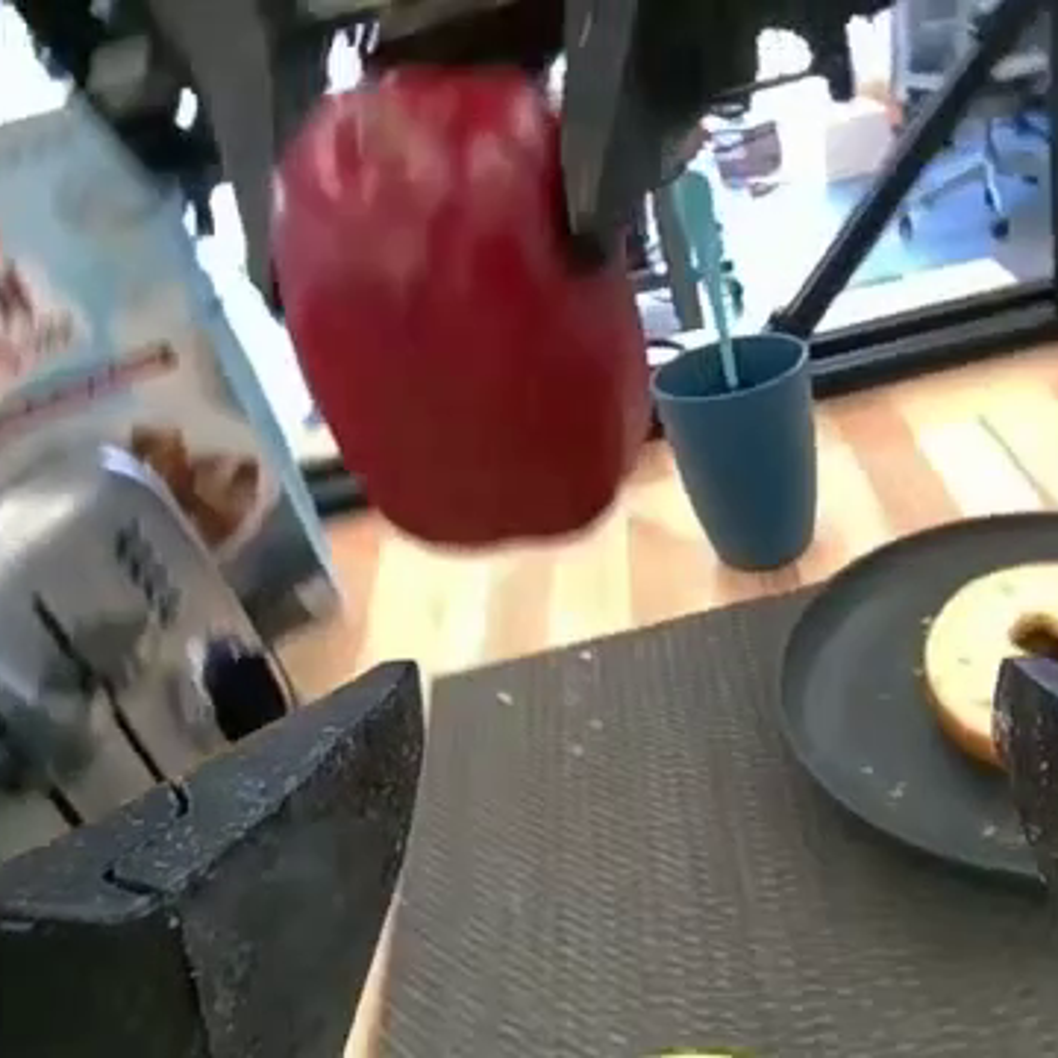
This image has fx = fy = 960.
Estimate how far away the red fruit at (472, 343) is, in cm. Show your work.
Real size ≈ 8.1 cm
Edge pixels: (380, 79), (539, 533)
Size in the image = √((539 − 380)² + (533 − 79)²) = 481 px
Depth = focal length × real size / size in the image = 960 × 8.1 / 481 = 16.2 cm
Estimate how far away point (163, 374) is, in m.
0.458
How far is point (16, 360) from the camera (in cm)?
42.3
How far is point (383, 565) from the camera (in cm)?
59.7
